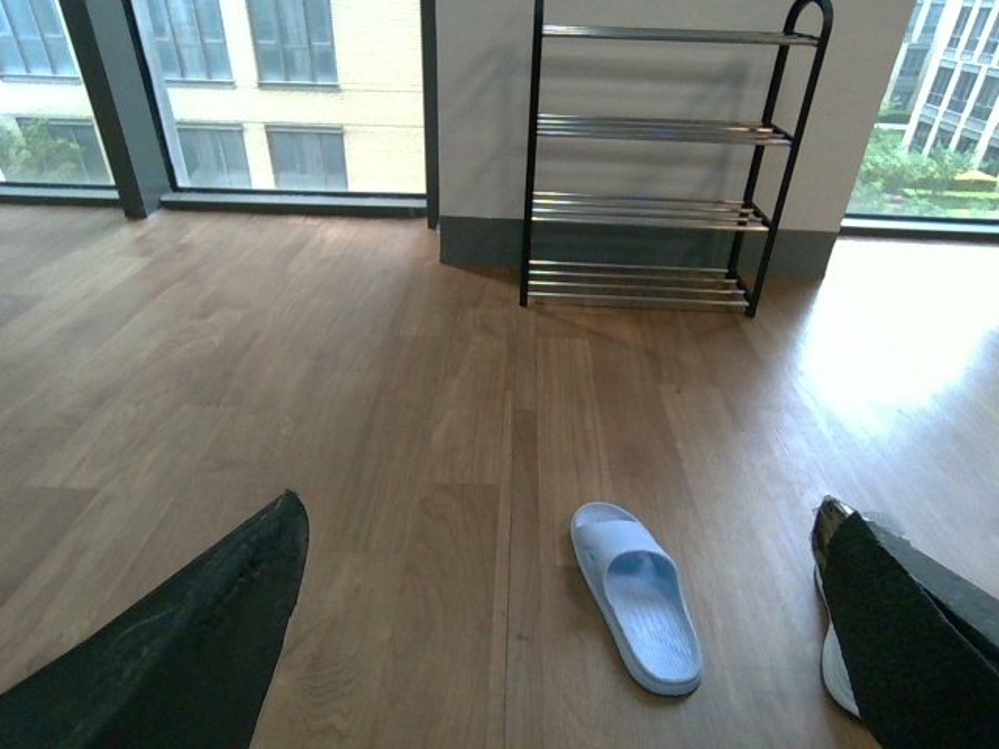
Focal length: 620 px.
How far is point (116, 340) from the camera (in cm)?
118.2
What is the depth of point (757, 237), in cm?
143.7
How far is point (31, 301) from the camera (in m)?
1.334
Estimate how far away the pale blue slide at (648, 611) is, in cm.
71.2
